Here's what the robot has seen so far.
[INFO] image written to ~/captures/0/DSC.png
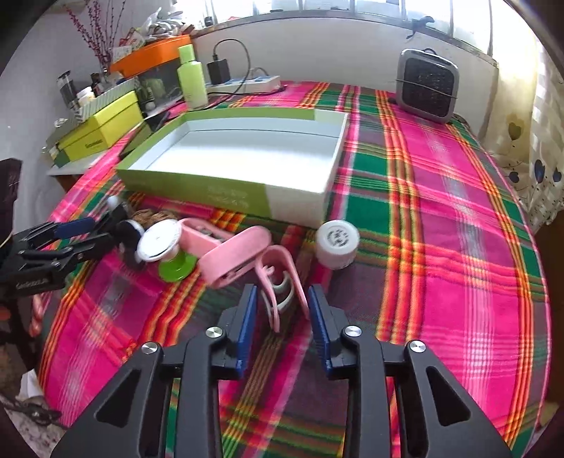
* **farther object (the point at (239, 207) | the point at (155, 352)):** point at (239, 207)
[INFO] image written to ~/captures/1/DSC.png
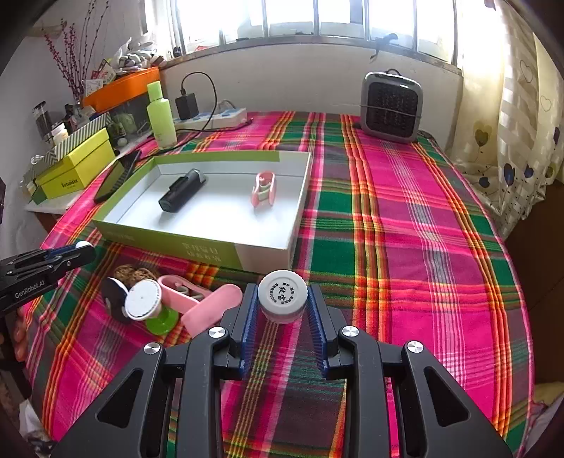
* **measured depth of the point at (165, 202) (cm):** 22.5
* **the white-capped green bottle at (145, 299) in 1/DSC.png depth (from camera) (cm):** 12.7
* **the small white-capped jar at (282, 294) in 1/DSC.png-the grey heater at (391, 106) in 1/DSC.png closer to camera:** small white-capped jar
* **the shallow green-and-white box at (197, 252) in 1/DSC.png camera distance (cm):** 17.3
